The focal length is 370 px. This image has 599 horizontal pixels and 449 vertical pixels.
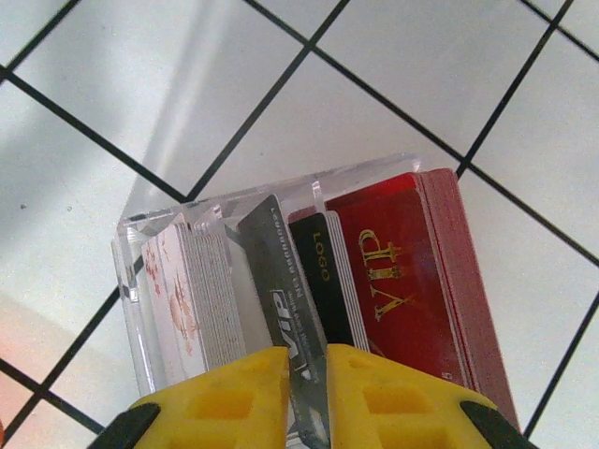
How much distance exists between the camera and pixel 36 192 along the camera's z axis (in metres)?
0.16

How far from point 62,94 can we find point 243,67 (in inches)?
3.32

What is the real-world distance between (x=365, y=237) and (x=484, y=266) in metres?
0.10

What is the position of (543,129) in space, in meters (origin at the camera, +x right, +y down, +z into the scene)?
(0.133, -0.054, 0.199)

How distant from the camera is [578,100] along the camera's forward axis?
203 mm

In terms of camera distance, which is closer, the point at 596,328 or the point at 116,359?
the point at 116,359

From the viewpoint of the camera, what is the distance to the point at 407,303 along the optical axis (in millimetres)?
107

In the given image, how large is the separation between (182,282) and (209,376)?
4.7 cm

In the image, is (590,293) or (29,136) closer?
(29,136)

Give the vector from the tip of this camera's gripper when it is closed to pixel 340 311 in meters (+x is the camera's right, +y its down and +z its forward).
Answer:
(0.010, -0.010, 0.015)

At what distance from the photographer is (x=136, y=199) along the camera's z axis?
16.7cm

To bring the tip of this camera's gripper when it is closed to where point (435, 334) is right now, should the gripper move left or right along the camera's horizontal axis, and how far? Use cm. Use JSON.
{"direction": "right", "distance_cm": 3.6}

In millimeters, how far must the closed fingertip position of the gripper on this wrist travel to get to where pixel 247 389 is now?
26

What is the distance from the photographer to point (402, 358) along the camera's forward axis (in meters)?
0.11

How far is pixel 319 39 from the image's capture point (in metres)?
0.19

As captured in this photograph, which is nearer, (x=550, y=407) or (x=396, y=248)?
(x=396, y=248)

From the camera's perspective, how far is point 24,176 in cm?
16.2

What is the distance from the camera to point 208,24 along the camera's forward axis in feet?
0.59

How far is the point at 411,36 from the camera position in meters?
0.19

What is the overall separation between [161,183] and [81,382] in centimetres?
9.2

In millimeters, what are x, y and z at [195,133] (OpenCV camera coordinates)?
(-49, -45, 174)

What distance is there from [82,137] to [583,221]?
25.6 cm

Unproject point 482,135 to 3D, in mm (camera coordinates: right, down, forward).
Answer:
(97, -49, 194)

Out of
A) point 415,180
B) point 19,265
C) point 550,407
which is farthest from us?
point 550,407

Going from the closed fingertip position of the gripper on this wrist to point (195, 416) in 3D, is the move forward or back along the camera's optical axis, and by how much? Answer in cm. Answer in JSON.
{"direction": "back", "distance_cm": 3.0}

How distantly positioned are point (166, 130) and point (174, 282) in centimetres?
8.4

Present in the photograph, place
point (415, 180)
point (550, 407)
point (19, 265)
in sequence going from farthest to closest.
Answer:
point (550, 407)
point (19, 265)
point (415, 180)
